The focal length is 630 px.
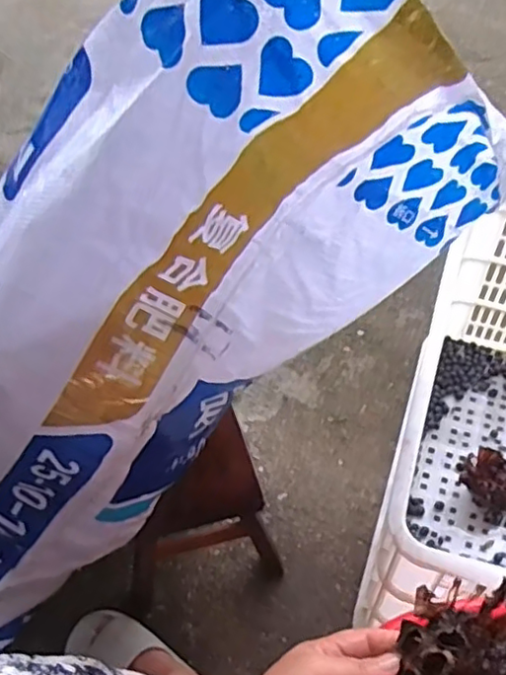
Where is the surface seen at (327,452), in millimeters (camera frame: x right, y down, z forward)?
(115, 178, 959)

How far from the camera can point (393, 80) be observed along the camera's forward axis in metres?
0.368

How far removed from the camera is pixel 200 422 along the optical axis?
1.932ft

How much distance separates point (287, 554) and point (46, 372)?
1.663ft

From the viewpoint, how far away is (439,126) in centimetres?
43.0

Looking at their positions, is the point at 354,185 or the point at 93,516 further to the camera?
the point at 93,516

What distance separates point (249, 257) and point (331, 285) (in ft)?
0.275

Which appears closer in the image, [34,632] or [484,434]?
[34,632]

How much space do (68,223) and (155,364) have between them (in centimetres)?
13.3

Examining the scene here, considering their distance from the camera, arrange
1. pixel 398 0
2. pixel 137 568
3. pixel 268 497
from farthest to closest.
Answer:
pixel 268 497 → pixel 137 568 → pixel 398 0

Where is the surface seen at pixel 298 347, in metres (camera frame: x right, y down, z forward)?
(0.040, 0.011, 0.554)

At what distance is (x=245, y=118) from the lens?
0.377 metres

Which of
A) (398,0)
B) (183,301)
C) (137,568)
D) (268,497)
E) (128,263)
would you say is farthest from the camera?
(268,497)

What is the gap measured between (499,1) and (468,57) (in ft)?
1.375

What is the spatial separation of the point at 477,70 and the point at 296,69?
4.896 feet

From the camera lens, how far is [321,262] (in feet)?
1.618

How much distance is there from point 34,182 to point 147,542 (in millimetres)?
469

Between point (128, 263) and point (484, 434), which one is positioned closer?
point (128, 263)

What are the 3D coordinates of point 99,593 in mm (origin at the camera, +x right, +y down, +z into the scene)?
(-208, 347, 828)

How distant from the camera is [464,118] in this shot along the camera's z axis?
0.421 m

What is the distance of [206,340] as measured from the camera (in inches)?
19.26

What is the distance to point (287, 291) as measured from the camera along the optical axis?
0.489 meters

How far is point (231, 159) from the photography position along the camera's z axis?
0.395 m
